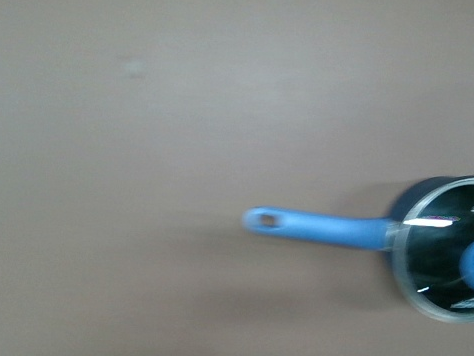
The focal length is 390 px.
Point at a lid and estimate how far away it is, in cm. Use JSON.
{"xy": [470, 245], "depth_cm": 42.0}
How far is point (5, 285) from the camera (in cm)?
53.8
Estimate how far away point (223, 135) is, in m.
0.498
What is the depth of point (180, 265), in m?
0.534
